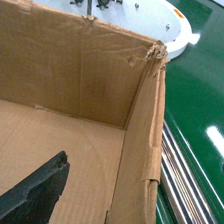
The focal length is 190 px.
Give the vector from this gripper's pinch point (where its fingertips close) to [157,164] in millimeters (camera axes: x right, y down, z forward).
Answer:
(12, 10, 23)

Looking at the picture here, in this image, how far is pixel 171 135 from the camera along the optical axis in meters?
0.407

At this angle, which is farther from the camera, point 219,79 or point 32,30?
point 219,79

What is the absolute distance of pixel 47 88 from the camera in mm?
330

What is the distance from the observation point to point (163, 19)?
33.13 inches

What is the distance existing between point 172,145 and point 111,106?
162 millimetres

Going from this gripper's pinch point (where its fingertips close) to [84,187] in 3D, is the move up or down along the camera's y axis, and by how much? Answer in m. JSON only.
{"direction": "down", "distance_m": 0.092}

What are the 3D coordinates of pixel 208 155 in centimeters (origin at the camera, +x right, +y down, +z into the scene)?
(20.9, 9.5, 39.1)

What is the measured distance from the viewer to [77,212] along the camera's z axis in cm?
27.0

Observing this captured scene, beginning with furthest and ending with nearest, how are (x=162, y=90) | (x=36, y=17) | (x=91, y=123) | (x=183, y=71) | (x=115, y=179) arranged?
1. (x=183, y=71)
2. (x=91, y=123)
3. (x=115, y=179)
4. (x=36, y=17)
5. (x=162, y=90)

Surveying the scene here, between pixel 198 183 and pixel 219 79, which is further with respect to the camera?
pixel 219 79

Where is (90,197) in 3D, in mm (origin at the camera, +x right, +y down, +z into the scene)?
(-33, 130, 286)

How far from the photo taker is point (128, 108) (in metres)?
0.324

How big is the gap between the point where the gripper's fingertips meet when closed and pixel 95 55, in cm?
19.6

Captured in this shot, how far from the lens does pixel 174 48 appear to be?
1.926 ft

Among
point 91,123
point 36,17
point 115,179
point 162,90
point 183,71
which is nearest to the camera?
point 162,90

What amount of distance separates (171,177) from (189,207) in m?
0.057

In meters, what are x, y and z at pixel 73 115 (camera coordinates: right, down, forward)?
(-0.072, 0.006, 0.371)

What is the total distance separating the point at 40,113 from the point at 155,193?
30.8 centimetres

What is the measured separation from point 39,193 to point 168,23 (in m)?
0.897

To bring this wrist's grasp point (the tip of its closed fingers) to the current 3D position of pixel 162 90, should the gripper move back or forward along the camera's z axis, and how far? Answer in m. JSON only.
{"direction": "forward", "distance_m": 0.086}

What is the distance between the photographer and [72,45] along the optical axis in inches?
10.14

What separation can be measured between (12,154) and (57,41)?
7.54 inches

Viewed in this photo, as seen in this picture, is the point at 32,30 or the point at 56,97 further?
the point at 56,97

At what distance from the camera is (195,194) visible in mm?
327

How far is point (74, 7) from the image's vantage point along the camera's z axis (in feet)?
2.947

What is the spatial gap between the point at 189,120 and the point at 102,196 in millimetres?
283
